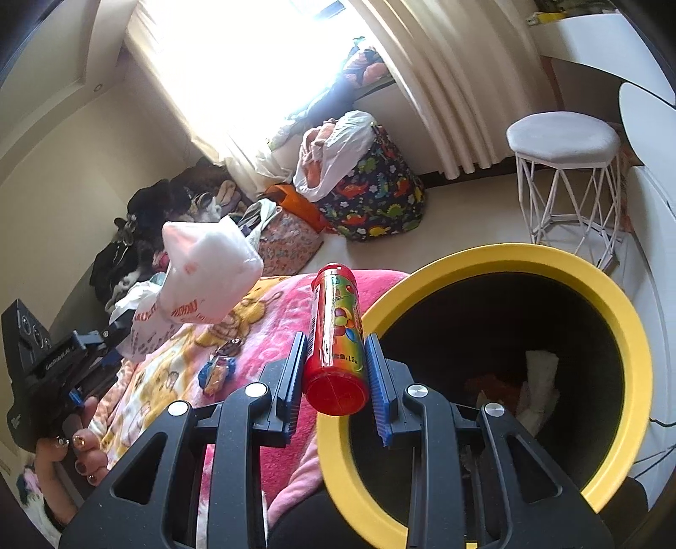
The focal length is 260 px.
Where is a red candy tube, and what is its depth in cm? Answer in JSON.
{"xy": [334, 376], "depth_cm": 9.4}
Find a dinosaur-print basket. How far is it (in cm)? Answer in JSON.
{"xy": [379, 199], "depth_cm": 112.2}
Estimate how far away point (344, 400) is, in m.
0.10
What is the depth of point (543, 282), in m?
0.18
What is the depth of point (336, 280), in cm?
15.3
